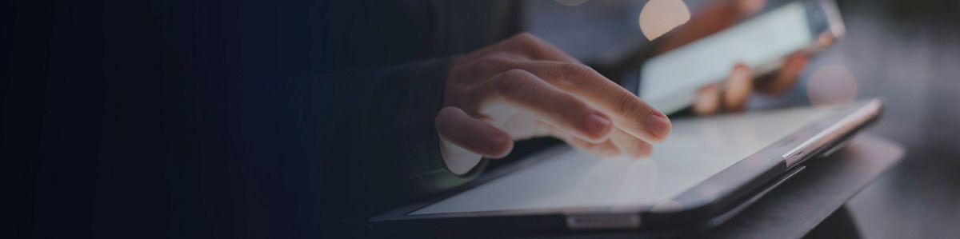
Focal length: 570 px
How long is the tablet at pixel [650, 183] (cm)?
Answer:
22.6 cm
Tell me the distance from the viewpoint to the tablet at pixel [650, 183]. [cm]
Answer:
24.8 cm
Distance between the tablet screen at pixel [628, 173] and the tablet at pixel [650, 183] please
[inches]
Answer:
1.3 in
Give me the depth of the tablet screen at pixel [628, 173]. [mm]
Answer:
281 mm
